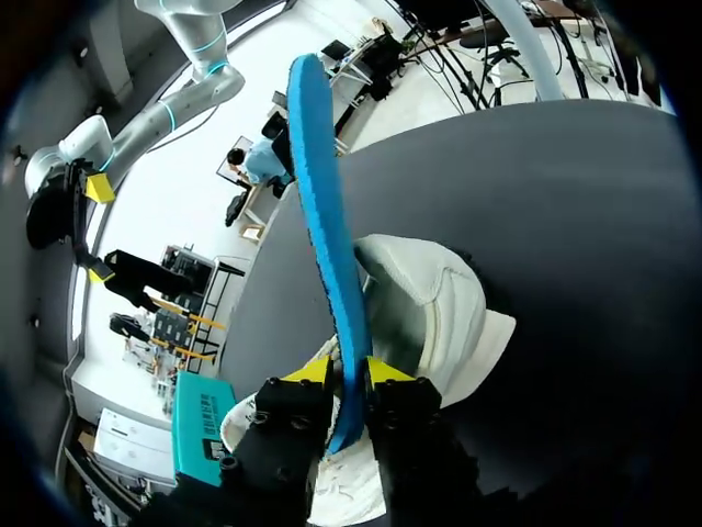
[INFO] nearest pick (pixel [248, 261], pixel [489, 443]): pixel [489, 443]
[INFO] point-to-point distance pixel [183, 197]–pixel [489, 443] (feet): 10.5
[INFO] pixel [183, 197] z distance from camera (feet): 7.4
[INFO] distance from camera to pixel [174, 219] (feet): 7.3
[INFO] camera depth of pixel [541, 331] (feet): 0.4
[INFO] pixel [327, 262] distance to camera (feet): 0.3
